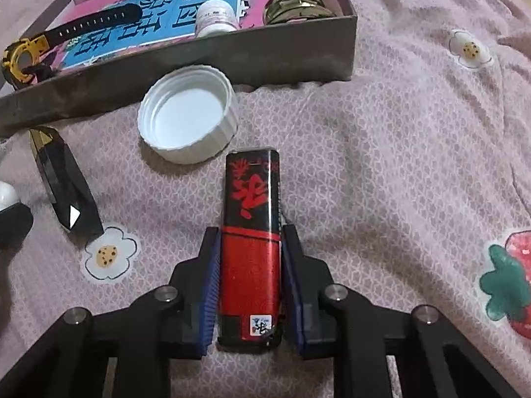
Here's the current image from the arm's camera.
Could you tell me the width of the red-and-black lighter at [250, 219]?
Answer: About 2.2 cm.
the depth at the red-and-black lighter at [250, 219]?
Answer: 11.2 cm, roughly.
